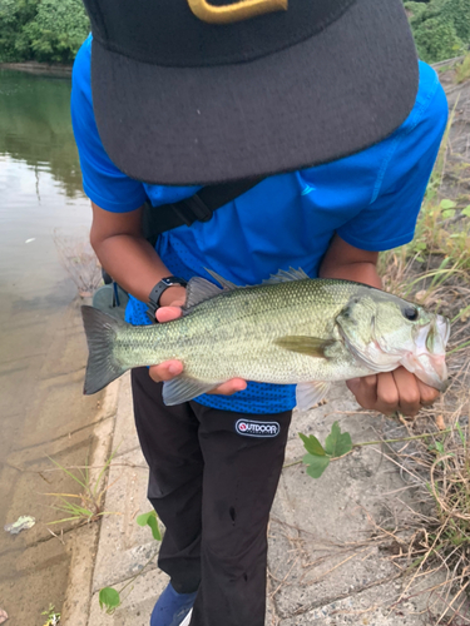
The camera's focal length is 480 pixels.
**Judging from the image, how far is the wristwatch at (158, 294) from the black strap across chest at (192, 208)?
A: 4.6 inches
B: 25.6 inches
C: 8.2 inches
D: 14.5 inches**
A: 4.6 inches

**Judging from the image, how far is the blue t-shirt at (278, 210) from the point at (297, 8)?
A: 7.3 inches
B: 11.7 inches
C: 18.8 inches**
A: 7.3 inches

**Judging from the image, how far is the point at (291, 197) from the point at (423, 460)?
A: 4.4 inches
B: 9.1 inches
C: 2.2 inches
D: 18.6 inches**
D: 18.6 inches

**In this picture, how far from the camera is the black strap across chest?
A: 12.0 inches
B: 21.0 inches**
B: 21.0 inches

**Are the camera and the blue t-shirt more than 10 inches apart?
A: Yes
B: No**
A: Yes

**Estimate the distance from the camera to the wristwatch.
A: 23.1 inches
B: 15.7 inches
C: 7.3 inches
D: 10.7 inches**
A: 23.1 inches

